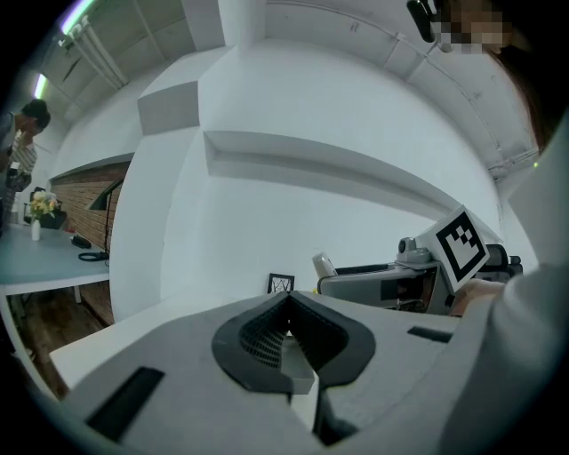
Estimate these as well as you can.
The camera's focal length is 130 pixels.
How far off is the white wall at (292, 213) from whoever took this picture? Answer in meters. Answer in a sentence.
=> From the viewpoint of this photo, the white wall at (292, 213) is 0.62 m away.
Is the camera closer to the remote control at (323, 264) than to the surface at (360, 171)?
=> Yep
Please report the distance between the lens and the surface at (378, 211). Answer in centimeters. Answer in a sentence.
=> From where the picture was taken, the surface at (378, 211) is about 66 cm away.
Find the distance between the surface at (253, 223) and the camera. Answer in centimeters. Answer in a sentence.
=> The distance from the camera to the surface at (253, 223) is 61 cm.
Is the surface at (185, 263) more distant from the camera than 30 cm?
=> Yep
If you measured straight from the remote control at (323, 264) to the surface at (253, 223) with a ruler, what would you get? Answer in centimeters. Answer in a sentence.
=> A string stretched from the remote control at (323, 264) to the surface at (253, 223) would measure 50 cm.
